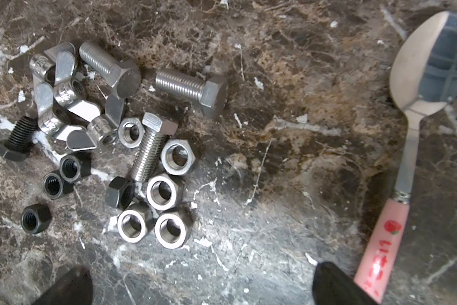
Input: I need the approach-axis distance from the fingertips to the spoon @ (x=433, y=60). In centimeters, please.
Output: 6.7 centimeters.
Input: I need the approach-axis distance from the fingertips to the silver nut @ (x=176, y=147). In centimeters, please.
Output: 9.9 centimeters.
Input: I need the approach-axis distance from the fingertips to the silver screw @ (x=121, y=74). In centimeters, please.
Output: 10.8 centimeters.
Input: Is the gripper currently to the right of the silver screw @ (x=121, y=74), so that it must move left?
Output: Yes.
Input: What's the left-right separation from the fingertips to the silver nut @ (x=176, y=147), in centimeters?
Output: Left: 1.9 centimeters.
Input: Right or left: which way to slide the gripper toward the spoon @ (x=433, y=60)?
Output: Right.
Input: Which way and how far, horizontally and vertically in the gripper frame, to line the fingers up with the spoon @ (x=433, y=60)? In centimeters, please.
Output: Right: 11.9 centimeters; up: 6.3 centimeters.
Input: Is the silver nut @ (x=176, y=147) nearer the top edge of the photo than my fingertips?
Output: Yes.
